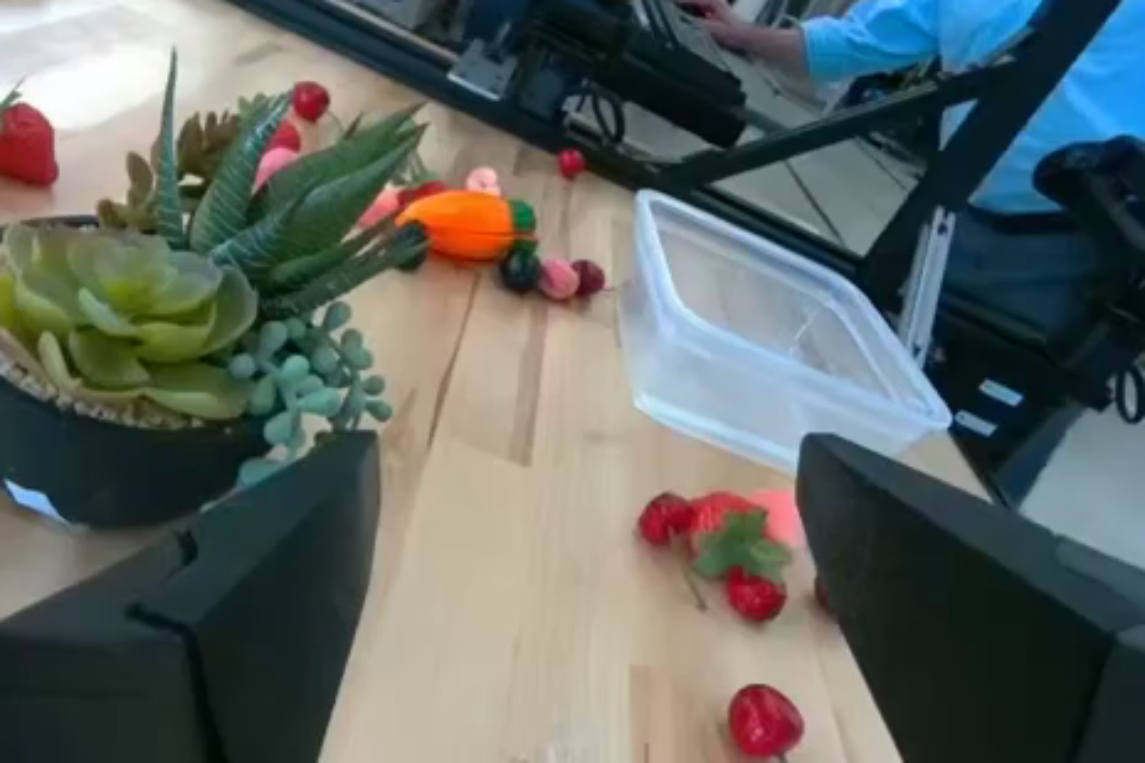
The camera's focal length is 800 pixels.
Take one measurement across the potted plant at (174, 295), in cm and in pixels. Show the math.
True size ≈ 11.6 cm
Opposite edges: (126, 525), (212, 114)
Size in the image = sqrt((212 - 126)^2 + (525 - 114)^2) = 420 px
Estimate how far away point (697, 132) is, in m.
0.771
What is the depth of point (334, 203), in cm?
21.4
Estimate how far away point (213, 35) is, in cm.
56.0
